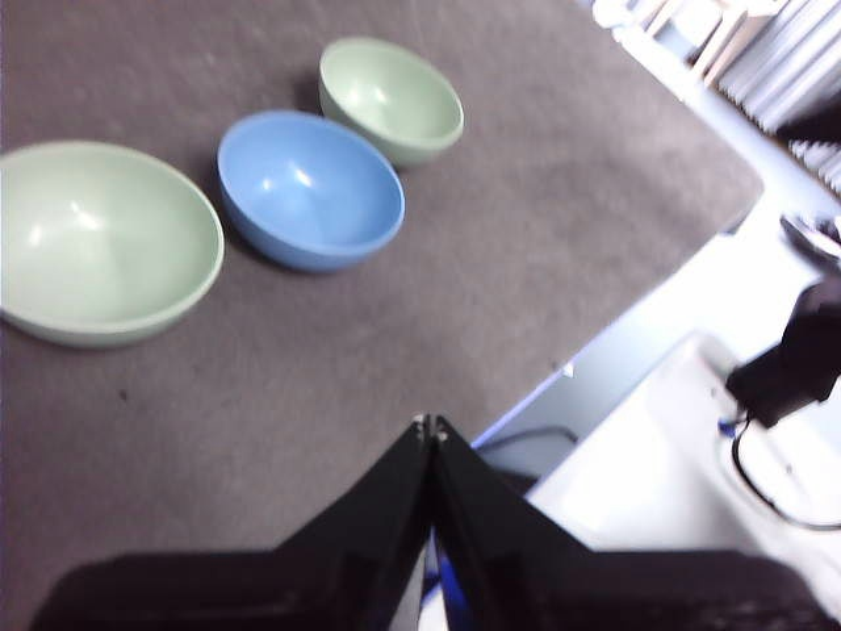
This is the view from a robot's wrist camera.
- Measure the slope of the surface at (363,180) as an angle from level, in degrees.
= 55
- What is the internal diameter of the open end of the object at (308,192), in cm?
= 13.4
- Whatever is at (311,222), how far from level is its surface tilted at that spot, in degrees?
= 8
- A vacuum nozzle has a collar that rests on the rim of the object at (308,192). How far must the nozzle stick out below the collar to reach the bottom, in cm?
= 5.2
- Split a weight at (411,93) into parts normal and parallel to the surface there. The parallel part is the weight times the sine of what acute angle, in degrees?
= 61
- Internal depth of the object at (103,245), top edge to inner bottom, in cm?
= 4.5
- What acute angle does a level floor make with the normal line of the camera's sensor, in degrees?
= 48
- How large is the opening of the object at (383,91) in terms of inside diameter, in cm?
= 13.0
